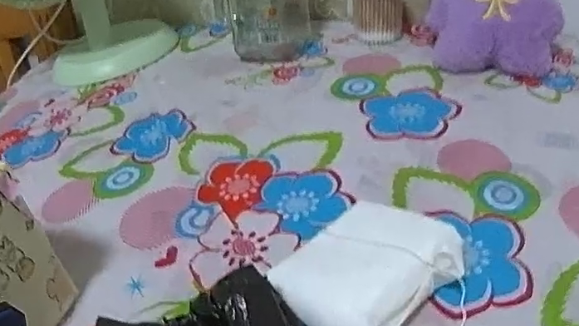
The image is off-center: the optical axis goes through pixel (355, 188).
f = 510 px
> With axes x right, y down, z forward, give the vector in m that goes from the camera to the white cloth pouch.
(0.010, 0.032, 0.248)
